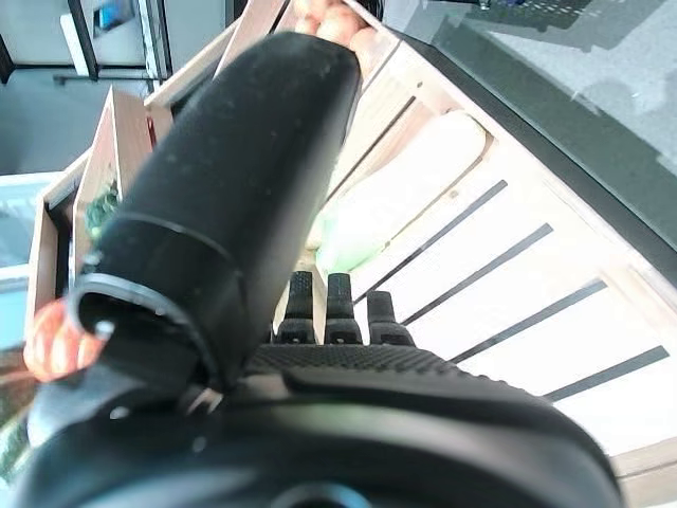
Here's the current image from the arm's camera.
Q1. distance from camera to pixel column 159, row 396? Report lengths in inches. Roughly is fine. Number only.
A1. 2

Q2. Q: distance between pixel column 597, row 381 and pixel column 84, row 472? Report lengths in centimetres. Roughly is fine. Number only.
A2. 42

